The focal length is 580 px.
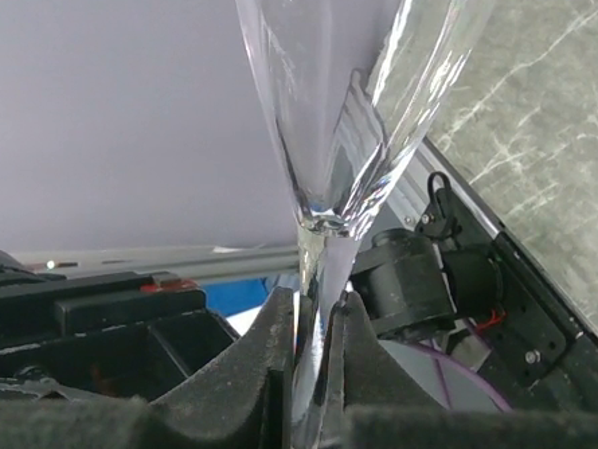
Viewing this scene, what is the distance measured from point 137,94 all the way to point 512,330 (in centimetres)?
43.7

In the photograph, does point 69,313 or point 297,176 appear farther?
point 69,313

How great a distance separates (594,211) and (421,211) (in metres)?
0.203

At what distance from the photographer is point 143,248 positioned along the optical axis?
78.4 cm

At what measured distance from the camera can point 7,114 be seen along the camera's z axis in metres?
0.591

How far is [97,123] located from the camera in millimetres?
628

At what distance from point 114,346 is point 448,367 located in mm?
468

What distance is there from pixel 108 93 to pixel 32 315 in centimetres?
46.0

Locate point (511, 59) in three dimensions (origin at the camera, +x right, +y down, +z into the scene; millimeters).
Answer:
(189, -146, 503)

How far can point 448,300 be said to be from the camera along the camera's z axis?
17.73 inches

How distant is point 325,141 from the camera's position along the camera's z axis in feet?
0.374

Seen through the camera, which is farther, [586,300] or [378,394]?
[586,300]

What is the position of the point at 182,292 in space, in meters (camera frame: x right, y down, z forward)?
(-0.041, 0.024, 0.211)

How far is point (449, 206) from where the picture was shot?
0.567 m

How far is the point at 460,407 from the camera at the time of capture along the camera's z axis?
0.575 meters

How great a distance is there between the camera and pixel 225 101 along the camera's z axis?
66.1cm

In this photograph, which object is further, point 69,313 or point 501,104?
point 501,104
